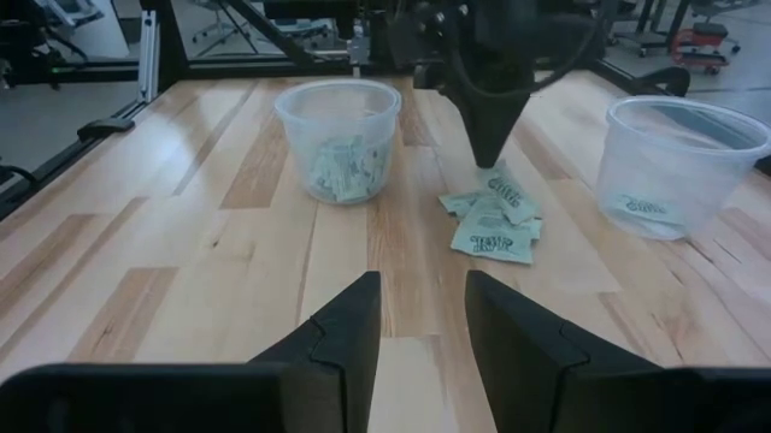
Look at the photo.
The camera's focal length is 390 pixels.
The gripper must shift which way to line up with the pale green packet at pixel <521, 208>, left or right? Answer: Looks like right.
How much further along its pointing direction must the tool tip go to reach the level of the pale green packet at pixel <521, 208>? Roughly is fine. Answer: It's 23 cm.
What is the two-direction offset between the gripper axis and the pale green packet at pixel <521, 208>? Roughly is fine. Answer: It's 11 cm right and 6 cm down in the gripper's frame.
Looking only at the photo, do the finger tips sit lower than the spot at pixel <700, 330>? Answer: No.
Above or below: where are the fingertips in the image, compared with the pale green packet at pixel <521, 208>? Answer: The fingertips appear below the pale green packet at pixel <521, 208> in the image.
